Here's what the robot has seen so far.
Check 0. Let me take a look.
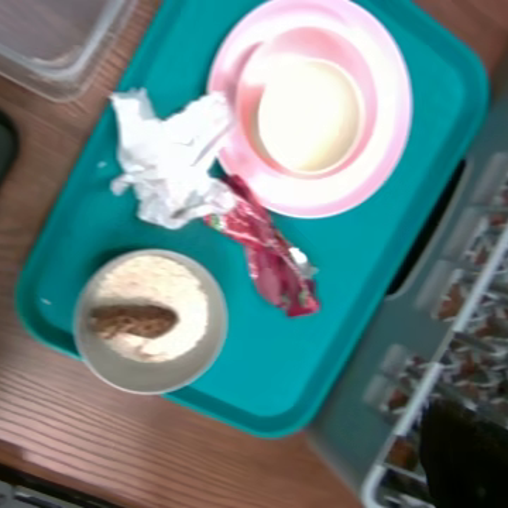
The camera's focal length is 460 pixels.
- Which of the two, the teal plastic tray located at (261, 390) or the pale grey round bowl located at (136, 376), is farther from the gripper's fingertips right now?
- the teal plastic tray
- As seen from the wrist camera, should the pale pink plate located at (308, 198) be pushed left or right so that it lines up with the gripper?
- left
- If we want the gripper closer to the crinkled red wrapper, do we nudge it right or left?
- right
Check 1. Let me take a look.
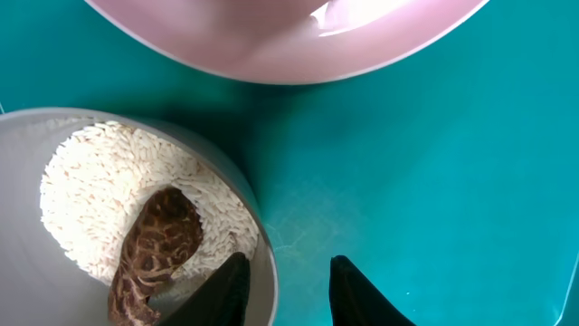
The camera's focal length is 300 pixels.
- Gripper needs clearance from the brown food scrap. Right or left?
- right
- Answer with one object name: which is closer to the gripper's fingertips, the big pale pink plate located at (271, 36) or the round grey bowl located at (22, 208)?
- the big pale pink plate
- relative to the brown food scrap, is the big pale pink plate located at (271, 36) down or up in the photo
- up
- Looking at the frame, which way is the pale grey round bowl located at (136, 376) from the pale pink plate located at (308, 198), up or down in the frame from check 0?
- down
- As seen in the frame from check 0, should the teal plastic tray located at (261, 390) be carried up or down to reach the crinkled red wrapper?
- up
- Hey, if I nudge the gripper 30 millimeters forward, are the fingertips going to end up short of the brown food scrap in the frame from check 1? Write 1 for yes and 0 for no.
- 0
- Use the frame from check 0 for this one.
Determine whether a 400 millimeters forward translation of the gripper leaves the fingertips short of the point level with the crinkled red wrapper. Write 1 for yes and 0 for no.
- 0
